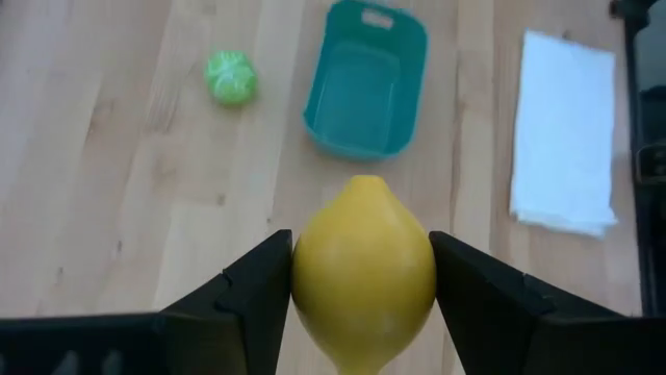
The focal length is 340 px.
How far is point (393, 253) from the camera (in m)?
0.084
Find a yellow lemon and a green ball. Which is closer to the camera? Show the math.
Yellow lemon: pixel (364, 276), depth: about 8.2 cm
Green ball: pixel (230, 74), depth: about 31.5 cm
Comparison: 8.2 < 31.5
Closer: yellow lemon
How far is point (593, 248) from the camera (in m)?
0.375
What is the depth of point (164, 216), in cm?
31.9
